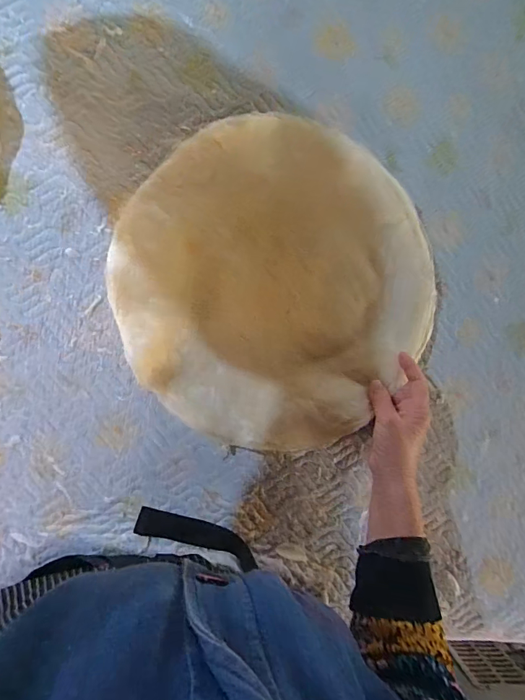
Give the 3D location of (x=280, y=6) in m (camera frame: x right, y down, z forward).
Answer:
(0.021, -0.406, 0.478)

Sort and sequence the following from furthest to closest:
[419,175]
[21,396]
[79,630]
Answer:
[419,175] > [21,396] > [79,630]

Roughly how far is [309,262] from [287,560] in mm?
359

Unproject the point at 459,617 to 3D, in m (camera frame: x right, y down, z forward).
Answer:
(0.248, 0.338, 0.510)

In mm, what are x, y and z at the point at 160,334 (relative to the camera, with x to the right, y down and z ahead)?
(-113, -17, 446)

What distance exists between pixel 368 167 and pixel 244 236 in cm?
15.9

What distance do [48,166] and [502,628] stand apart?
78.1cm

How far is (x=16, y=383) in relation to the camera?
45.5cm

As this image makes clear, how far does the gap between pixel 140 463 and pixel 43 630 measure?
260mm

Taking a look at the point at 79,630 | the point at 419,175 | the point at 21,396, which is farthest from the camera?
the point at 419,175

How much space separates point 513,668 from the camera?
1.090 metres

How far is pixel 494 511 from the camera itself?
1.712 ft

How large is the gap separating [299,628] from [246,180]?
1.383 ft

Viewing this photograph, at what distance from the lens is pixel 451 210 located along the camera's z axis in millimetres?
510

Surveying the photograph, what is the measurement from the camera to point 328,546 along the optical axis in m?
0.498

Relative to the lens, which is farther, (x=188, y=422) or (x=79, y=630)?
(x=188, y=422)

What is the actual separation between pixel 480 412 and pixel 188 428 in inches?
14.53

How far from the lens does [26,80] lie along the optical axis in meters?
0.447

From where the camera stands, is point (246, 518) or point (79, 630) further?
point (246, 518)

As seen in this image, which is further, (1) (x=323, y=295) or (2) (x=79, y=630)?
(1) (x=323, y=295)

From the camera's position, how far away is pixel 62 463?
18.26 inches

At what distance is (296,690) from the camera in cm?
21.2

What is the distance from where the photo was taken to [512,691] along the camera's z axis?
1.057m
